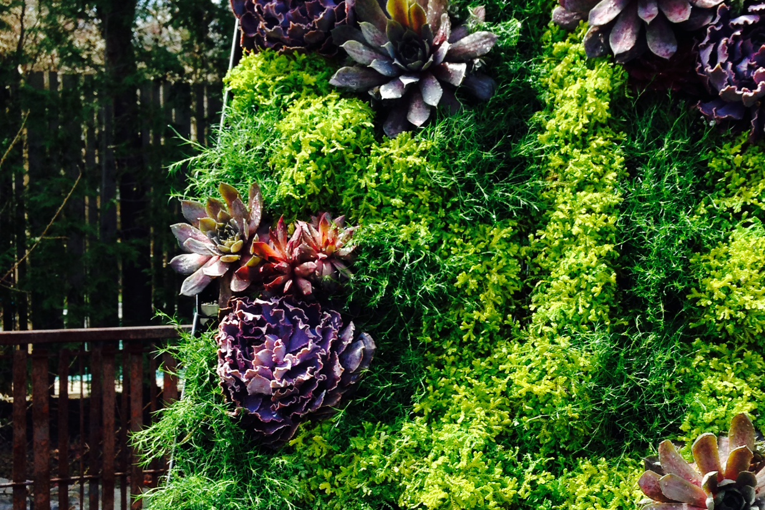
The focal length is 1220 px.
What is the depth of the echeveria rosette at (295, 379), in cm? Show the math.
Endpoints: (217, 356), (373, 356)
True size ≈ 13.7 cm
Size in the image = 373 − 217 = 156 px
Distance = focal length × true size ÷ size in the image = 1220 × 13.7 ÷ 156 = 107.1 cm
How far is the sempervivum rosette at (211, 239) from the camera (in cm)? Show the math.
Endpoints: (230, 185), (230, 291)
True size ≈ 9.6 cm
Size in the image = 291 − 185 = 106 px
Distance = focal length × true size ÷ size in the image = 1220 × 9.6 ÷ 106 = 110.5 cm
